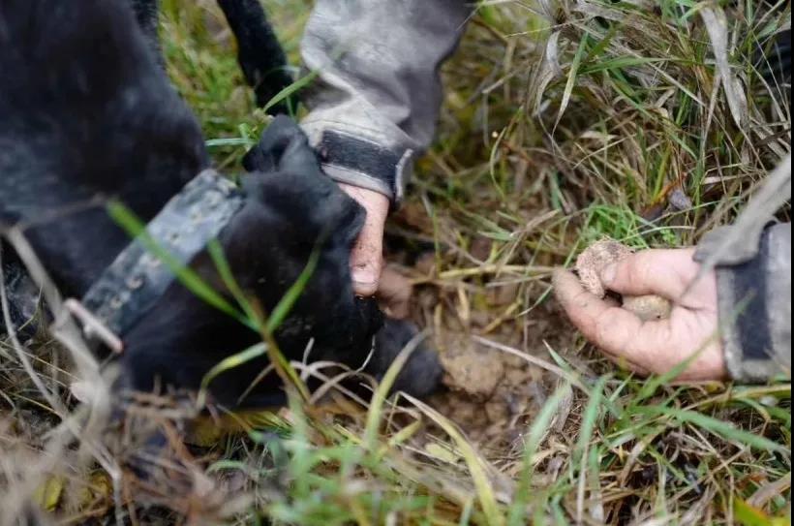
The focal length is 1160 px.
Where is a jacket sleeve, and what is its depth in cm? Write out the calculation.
Pixel: (755, 304)
Endpoints: (757, 380), (761, 232)
Apparent span = √((761 - 757)² + (380 - 232)²) = 148 px
Real span ≈ 10.0 cm
Distance = focal length × real span / apparent span = 1160 × 10.0 / 148 = 78.4 cm
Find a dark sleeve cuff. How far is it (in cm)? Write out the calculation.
Pixel: (365, 164)
Endpoints: (317, 145), (406, 179)
Apparent span = √((406 - 317)² + (179 - 145)²) = 95 px
Real span ≈ 7.7 cm
Distance = focal length × real span / apparent span = 1160 × 7.7 / 95 = 94.0 cm
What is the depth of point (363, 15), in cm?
96.5
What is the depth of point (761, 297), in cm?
78.5
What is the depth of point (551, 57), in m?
0.957
